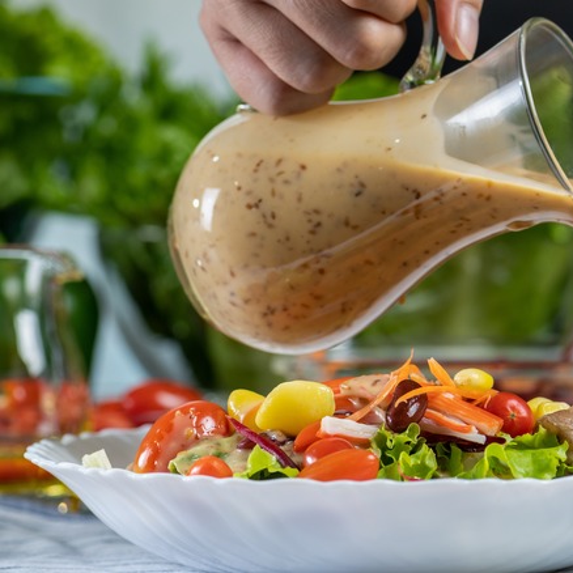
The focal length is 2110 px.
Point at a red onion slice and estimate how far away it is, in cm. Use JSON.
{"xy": [264, 444], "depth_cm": 66.2}
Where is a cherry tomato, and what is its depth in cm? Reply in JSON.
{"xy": [179, 433], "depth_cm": 67.9}
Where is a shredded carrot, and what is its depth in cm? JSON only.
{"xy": [450, 390], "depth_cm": 68.5}
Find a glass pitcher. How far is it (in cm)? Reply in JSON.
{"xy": [387, 191], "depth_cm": 71.5}
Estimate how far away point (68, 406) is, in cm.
88.1
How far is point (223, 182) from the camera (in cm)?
73.6
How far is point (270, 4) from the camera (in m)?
0.735
